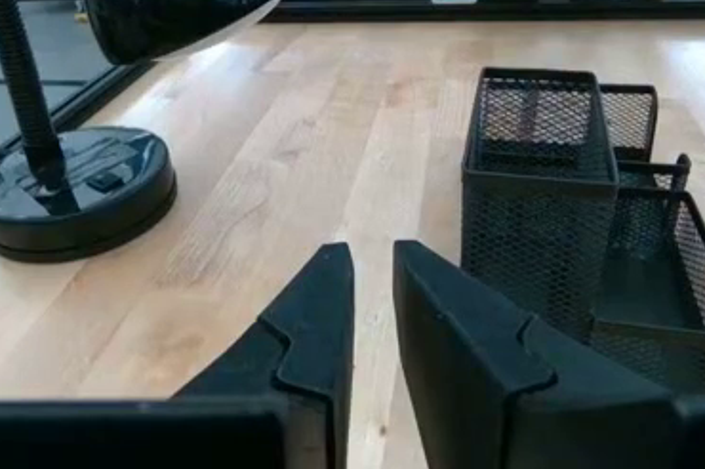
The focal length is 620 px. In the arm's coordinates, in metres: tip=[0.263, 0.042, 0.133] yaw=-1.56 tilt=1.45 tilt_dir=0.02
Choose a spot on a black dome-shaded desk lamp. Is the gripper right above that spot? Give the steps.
Black dome-shaded desk lamp: at (132, 14)
Going straight down, the gripper lands: below the picture
Error right in the picture ≈ -0.094 m
Error up in the picture ≈ 0.204 m
Picture right, in the arm's axes = (cos(yaw), sin(yaw)) = (cos(-1.56), sin(-1.56)) = (0.011, -1.000)
Picture up, in the arm's axes = (-sin(yaw), cos(yaw)) = (1.000, 0.011)
Move = error right × picture right + error up × picture up = -0.094 × (0.011, -1.000) + 0.204 × (1.000, 0.011) = (0.203, 0.096) m
New position = tip + move = (0.263, 0.042) + (0.203, 0.096) = (0.466, 0.138) m
Distance to move = √(0.203² + 0.096²) = 0.225 m
Lined up (within 0.02 m)? 0.225 ≥ 0.02, so no
